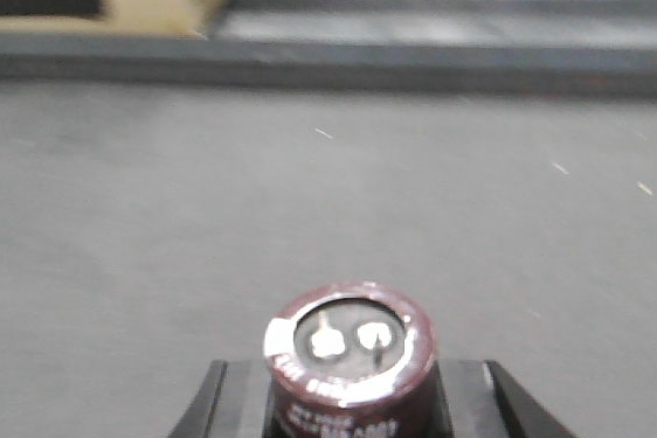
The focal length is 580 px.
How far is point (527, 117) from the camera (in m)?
0.802
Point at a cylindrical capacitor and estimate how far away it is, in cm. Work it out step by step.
Location: (350, 394)
Endpoints: (277, 421), (435, 394)
Size in pixels = √((435 - 277)² + (421 - 394)²) = 160 px
Real size ≈ 2.8 cm
Depth = focal length · real size / size in pixels = 580 · 2.8 / 160 = 10.2 cm
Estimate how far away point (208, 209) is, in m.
0.656
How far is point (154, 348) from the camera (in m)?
0.508
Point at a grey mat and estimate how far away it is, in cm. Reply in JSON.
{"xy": [119, 243], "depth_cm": 61.3}
